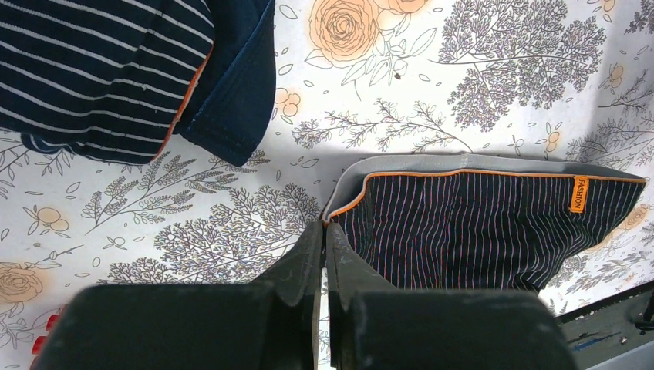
How far into the scene is the spot at pixel [52, 334], counting from the camera?
Options: 197 millimetres | 107 millimetres | 58 millimetres | 31 millimetres
31 millimetres
Let me know the depth of the spot at pixel [198, 264].
Options: 153 millimetres | 218 millimetres
218 millimetres
Please tell me the depth of the spot at pixel [305, 42] as seen from the camera.
Options: 176 millimetres | 273 millimetres | 113 millimetres | 426 millimetres
176 millimetres
Report the depth value at the spot at pixel [586, 74].
Options: 235 millimetres | 1125 millimetres | 514 millimetres
235 millimetres
Give me the range from the camera to the spot at pixel [58, 327].
Options: 31 millimetres | 53 millimetres
31 millimetres
I wonder if the spot at pixel [153, 88] is further away from the camera than the spot at pixel [598, 136].
Options: Yes | No
No
